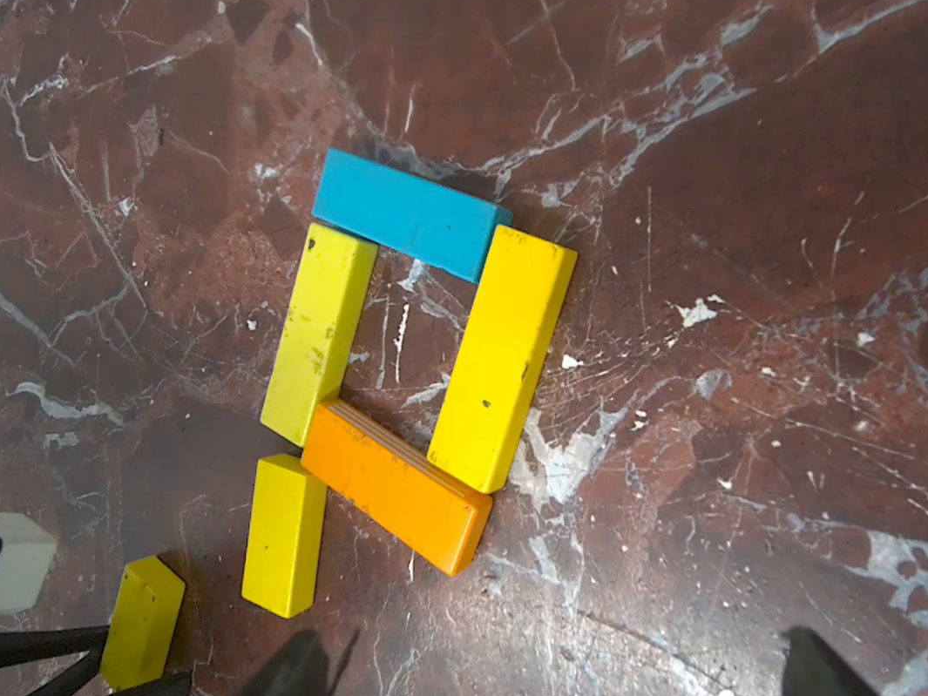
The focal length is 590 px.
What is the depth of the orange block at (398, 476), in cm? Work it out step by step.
Real span ≈ 3.2 cm
Endpoints: (372, 517), (415, 451)
Apparent span = √((415 - 372)² + (517 - 451)²) = 79 px
Distance from the camera = focal length × real span / apparent span = 590 × 3.2 / 79 = 23.9 cm
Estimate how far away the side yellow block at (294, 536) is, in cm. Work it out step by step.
Real span ≈ 3.3 cm
Endpoints: (249, 531), (319, 540)
Apparent span = √((319 - 249)² + (540 - 531)²) = 71 px
Distance from the camera = focal length × real span / apparent span = 590 × 3.3 / 71 = 27.4 cm
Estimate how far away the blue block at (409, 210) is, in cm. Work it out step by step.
Real span ≈ 2.9 cm
Endpoints: (394, 249), (423, 178)
Apparent span = √((423 - 394)² + (249 - 178)²) = 77 px
Distance from the camera = focal length × real span / apparent span = 590 × 2.9 / 77 = 22.2 cm
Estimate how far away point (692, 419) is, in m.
0.204
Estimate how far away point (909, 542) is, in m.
0.177
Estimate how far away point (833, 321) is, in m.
0.187
